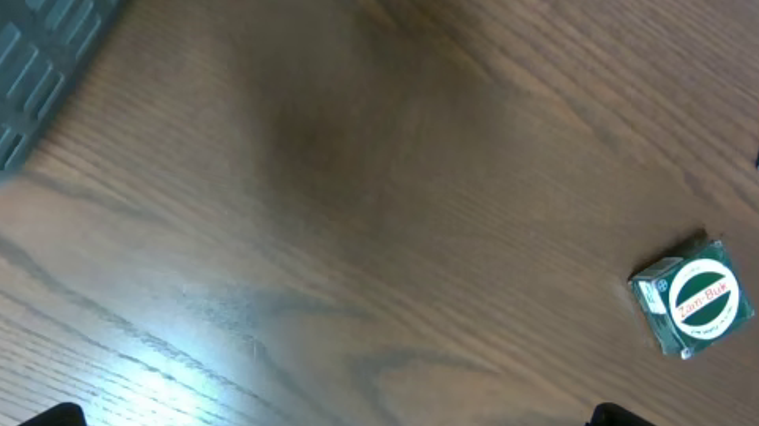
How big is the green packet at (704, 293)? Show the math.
True size ≈ 6.6 cm
Endpoints: (649, 321), (735, 278)
Size in the image = √((735 - 649)² + (321 - 278)²) = 96 px
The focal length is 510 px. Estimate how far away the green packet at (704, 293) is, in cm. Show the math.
Distance from the camera = focal length × true size / size in the image = 510 × 6.6 / 96 = 35.1 cm
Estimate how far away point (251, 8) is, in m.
0.326
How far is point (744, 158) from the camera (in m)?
0.383
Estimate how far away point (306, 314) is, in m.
0.335
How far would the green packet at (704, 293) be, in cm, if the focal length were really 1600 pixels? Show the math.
Distance from the camera = focal length × true size / size in the image = 1600 × 6.6 / 96 = 110.0 cm
